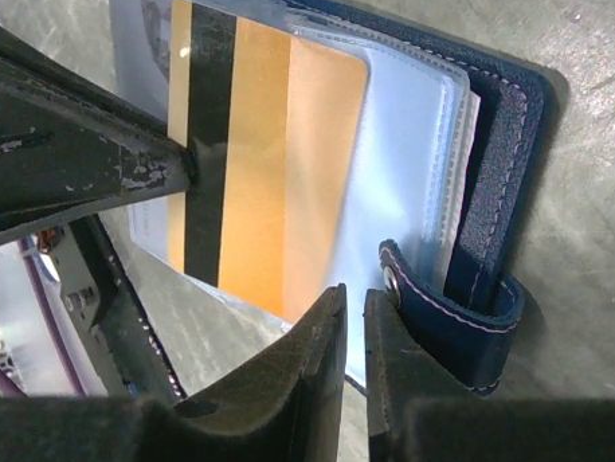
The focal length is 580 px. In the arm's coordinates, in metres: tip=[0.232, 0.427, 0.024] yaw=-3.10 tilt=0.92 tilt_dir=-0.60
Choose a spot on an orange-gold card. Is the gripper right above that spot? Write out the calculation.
Orange-gold card: at (255, 165)
Where the gripper would land: (385, 287)
Offset right in the picture: about -0.033 m
Offset up in the picture: about 0.030 m
Picture right, in the arm's axes = (cos(yaw), sin(yaw)) = (cos(-3.10), sin(-3.10)) = (-0.999, -0.042)
Picture up, in the arm's axes = (-sin(yaw), cos(yaw)) = (0.042, -0.999)
Move = offset right * picture right + offset up * picture up = -0.033 * (-0.999, -0.042) + 0.030 * (0.042, -0.999) = (0.034, -0.029) m
Goal = tip + move = (0.232, 0.427) + (0.034, -0.029) = (0.266, 0.398) m
Length of the move = sqrt(0.034^2 + (-0.029)^2) = 0.045 m
Lined up (within 0.02 m)? 0.045 >= 0.02, so no
